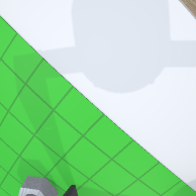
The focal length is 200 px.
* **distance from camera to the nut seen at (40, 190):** 14.9 cm.
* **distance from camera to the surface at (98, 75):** 13.3 cm.
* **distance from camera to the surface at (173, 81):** 12.6 cm.
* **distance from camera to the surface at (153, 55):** 12.3 cm.
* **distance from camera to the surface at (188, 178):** 14.5 cm.
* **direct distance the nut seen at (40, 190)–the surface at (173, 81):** 13.5 cm.
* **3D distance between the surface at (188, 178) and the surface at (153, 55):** 10.7 cm.
